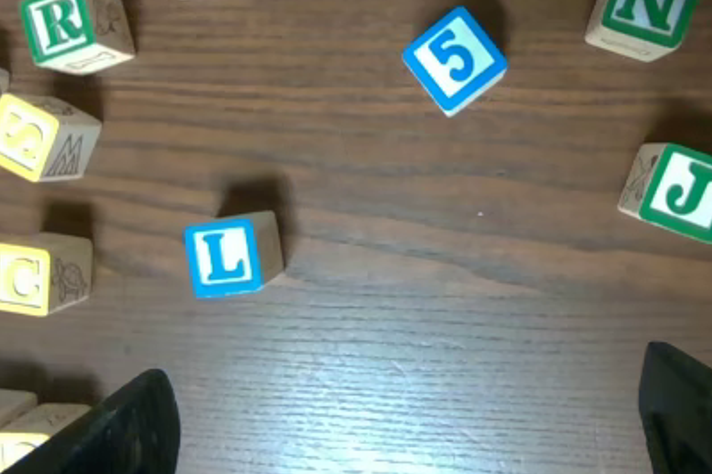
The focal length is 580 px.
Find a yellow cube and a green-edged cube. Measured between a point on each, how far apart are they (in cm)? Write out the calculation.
Yellow cube: at (41, 138), depth ≈ 24.5 cm
Green-edged cube: at (77, 29), depth ≈ 23.9 cm
Offset across the image ≈ 4.8 cm
Depth offset = 24.5 - 23.9 = 0.6 cm
Distance = sqrt(offset across the image^2 + depth offset^2) = sqrt(4.8^2 + 0.6^2) = 4.8 cm
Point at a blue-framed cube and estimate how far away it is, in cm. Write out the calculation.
Position in the image: (454, 57)
Edge pixels: (430, 30), (482, 94)
Apparent span = sqrt((482 - 430)^2 + (94 - 30)^2) = 82 px
Physical span ≈ 3.1 cm
Distance from the camera = focal length * physical span / apparent span = 580 * 3.1 / 82 = 21.9 cm
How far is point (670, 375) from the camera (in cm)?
8.4
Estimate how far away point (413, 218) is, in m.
0.257
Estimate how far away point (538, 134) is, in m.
0.246
